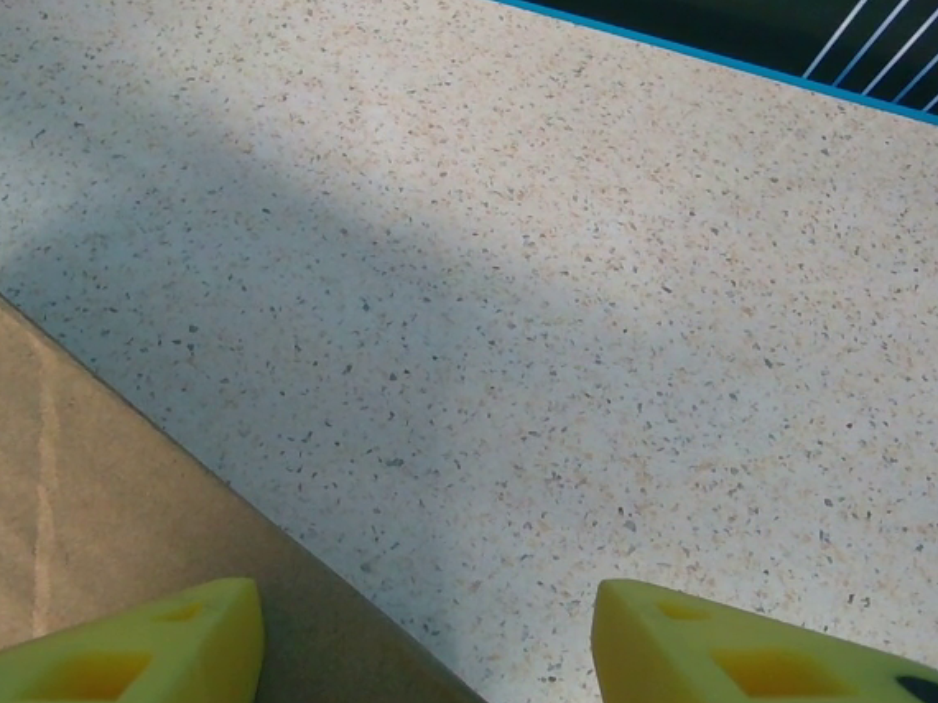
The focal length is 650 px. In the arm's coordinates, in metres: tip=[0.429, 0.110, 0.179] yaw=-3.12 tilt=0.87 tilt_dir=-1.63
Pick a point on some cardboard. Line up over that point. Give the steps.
Cardboard: pixel (45, 509)
Going straight down, the gripper lands at: (386, 638)
Gap right in the image ≈ -0.062 m
Gap up in the image ≈ 0.016 m
Image right, in the arm's axes = (cos(yaw), sin(yaw)) = (cos(-3.12), sin(-3.12)) = (-1.000, -0.022)
Image up, in the arm's axes = (-sin(yaw), cos(yaw)) = (0.022, -1.000)
Move = gap right × image right + gap up × image up = -0.062 × (-1.000, -0.022) + 0.016 × (0.022, -1.000) = (0.062, -0.015) m
Goal = tip + move = (0.429, 0.110) + (0.062, -0.015) = (0.491, 0.095) m
Length of the move = √(0.062² + (-0.015)²) = 0.064 m
Already lined up (within 0.02 m)? 0.064 ≥ 0.02, so no
